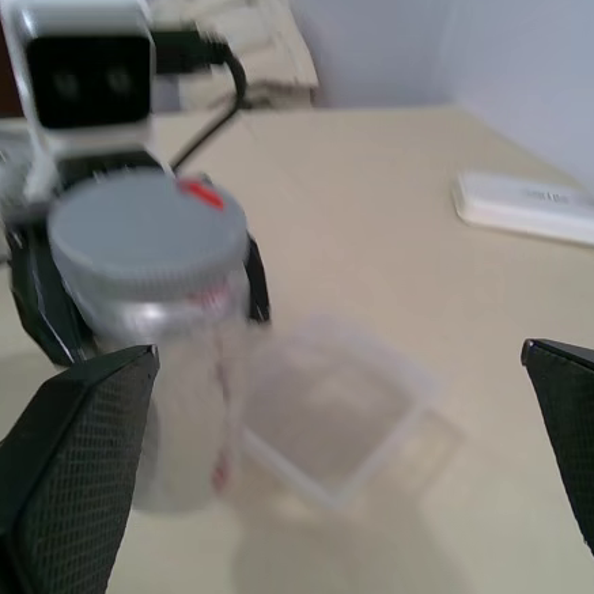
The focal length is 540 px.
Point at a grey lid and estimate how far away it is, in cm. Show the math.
Position in the image: (142, 235)
Endpoints: (49, 235), (246, 235)
Apparent span = 246 - 49 = 197 px
Real span ≈ 4.8 cm
Distance from the camera = focal length * real span / apparent span = 540 * 4.8 / 197 = 13.2 cm
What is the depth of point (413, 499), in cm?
32.4
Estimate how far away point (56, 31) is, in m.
0.17
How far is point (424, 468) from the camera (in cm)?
34.3
